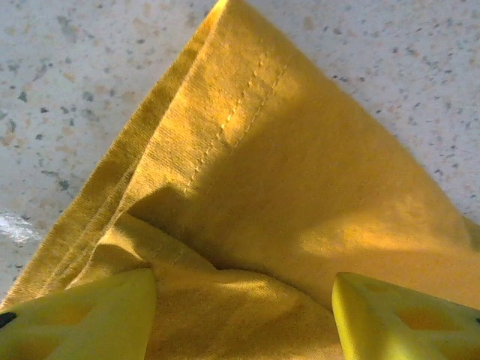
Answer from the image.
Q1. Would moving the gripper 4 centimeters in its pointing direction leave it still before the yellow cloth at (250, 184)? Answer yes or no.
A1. no

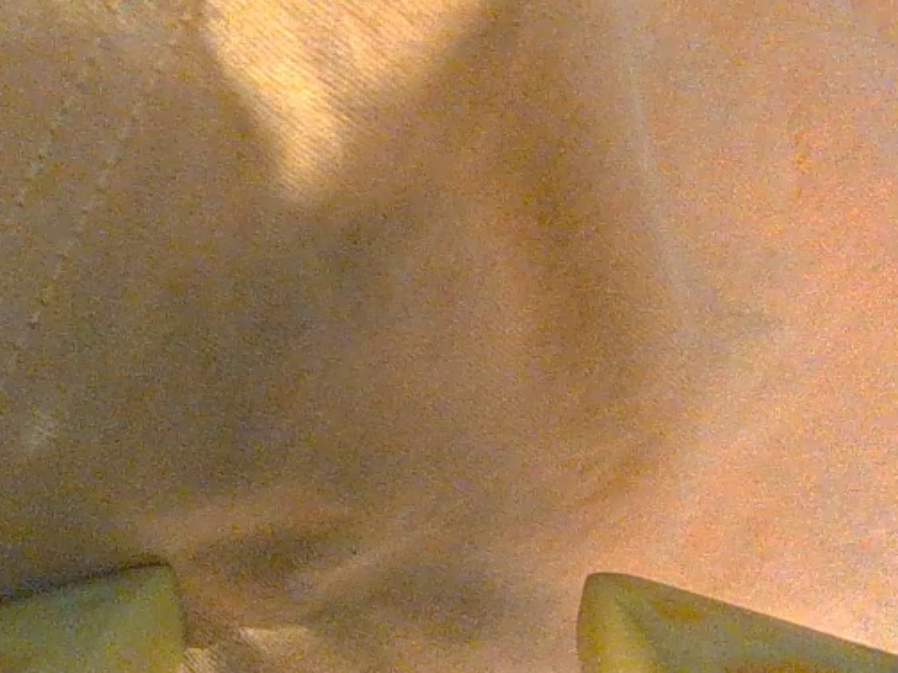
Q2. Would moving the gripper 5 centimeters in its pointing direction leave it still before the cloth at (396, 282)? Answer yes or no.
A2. no

